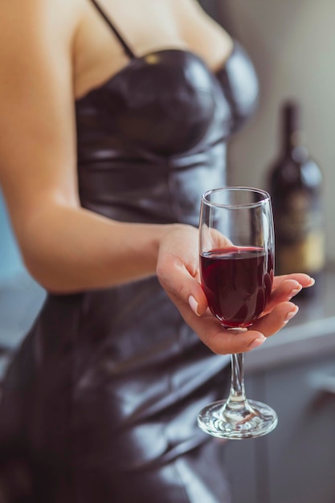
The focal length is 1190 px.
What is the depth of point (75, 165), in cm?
109.1
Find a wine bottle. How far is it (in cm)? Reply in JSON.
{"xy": [296, 201], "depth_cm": 169.2}
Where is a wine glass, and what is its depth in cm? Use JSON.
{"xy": [236, 292], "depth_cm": 91.4}
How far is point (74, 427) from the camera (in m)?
1.09
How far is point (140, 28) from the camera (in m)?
1.14
